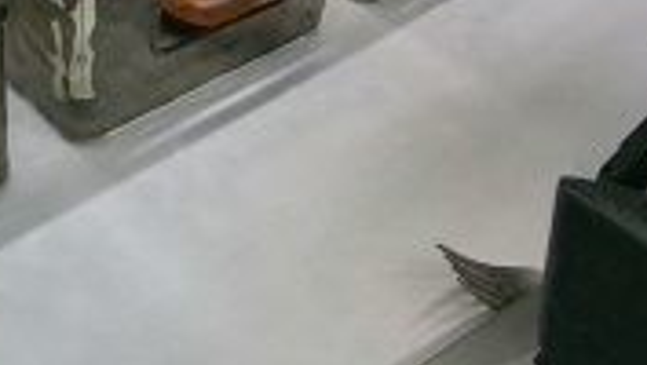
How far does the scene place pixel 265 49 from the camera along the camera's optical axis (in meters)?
0.363

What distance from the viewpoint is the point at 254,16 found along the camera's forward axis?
338 mm

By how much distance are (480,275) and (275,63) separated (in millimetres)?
135

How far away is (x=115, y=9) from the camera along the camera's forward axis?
266 mm

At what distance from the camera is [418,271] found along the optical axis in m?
0.301

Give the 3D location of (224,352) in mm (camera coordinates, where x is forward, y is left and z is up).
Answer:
(258, 33, -55)

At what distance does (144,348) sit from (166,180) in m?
0.075

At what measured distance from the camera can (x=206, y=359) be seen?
254mm

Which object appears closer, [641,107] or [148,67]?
[148,67]

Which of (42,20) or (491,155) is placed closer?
(42,20)

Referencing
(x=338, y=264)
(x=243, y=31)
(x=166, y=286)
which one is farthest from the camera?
(x=243, y=31)

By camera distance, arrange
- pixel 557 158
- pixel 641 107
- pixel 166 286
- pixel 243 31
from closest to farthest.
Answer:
pixel 166 286, pixel 243 31, pixel 557 158, pixel 641 107

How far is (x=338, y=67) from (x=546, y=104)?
100 mm

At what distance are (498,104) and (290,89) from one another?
99 mm

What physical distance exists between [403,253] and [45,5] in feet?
0.524

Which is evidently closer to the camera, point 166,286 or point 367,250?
point 166,286

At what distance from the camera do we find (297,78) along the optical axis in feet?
1.194

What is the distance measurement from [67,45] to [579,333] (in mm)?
221

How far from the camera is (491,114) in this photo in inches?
14.87

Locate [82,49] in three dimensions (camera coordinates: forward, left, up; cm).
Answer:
(27.1, 8.5, 4.7)

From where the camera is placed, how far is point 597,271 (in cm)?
9.5

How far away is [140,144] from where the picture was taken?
1.022 feet

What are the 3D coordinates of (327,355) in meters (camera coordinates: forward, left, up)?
(0.267, 0.000, -0.057)
